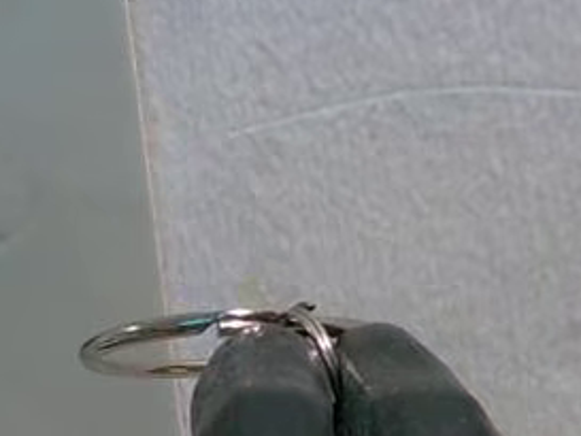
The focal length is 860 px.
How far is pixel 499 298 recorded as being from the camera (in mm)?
169

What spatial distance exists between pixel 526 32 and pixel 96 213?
0.09 m

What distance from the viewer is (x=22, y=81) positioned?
0.19 m

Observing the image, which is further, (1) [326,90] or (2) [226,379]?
(1) [326,90]

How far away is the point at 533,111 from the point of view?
16.6 cm

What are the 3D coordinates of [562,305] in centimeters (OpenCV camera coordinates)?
(5.2, 1.7, 16.6)

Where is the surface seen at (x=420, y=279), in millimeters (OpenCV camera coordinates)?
(26, 13, 173)

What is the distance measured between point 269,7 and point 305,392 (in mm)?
115

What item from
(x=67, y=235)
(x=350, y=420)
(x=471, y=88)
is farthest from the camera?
(x=67, y=235)

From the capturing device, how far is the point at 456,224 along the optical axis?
170mm

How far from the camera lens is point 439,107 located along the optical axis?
0.558 feet

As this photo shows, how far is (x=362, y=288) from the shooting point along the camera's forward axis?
0.577ft

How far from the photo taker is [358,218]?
17.5 centimetres

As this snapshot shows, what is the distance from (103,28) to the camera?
0.18 metres

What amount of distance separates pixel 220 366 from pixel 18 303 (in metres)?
0.12

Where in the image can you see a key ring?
[179,343]

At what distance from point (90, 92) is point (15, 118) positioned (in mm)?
19
